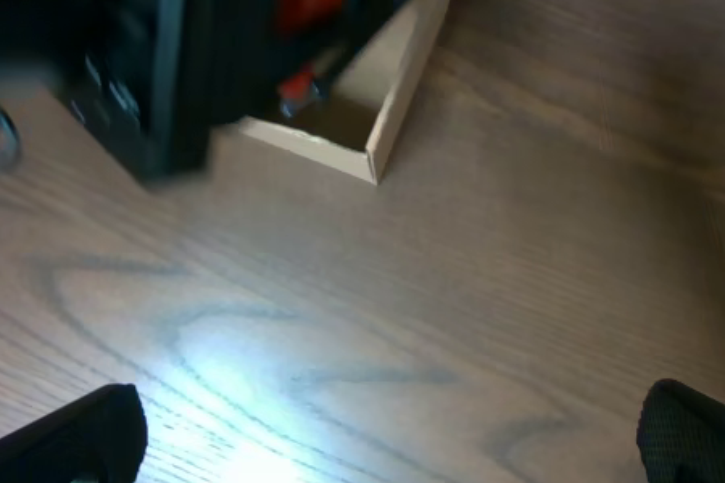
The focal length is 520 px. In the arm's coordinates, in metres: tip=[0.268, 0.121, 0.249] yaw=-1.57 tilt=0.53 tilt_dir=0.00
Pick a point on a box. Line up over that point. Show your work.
Box: at (363, 99)
Going straight down, the gripper lands at: (389, 323)
Gap right in the image ≈ -0.020 m
Gap up in the image ≈ 0.153 m
Image right, in the arm's axes = (cos(yaw), sin(yaw)) = (cos(-1.57), sin(-1.57)) = (0.001, -1.000)
Image up, in the arm's axes = (-sin(yaw), cos(yaw)) = (1.000, 0.001)
Move = gap right × image right + gap up × image up = -0.020 × (0.001, -1.000) + 0.153 × (1.000, 0.001) = (0.153, 0.020) m
Target = tip + move = (0.268, 0.121) + (0.153, 0.020) = (0.421, 0.141) m
Length of the move = √(0.153² + 0.020²) = 0.154 m
Lined up before moving (within 0.02 m)? 0.154 ≥ 0.02, so no
